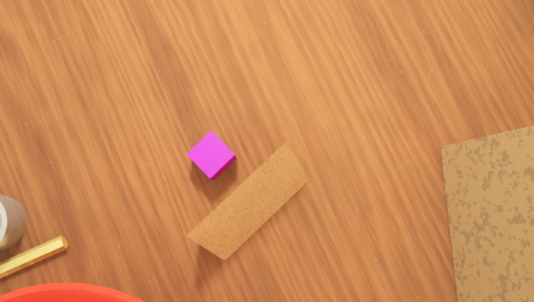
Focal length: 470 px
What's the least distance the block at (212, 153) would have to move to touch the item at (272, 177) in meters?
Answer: 0.017
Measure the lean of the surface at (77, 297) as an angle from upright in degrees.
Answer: 28
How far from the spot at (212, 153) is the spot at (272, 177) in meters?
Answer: 0.039
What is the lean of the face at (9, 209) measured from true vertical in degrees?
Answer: 2
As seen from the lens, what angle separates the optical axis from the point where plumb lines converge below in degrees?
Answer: 8
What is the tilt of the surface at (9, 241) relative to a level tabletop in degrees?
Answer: 85
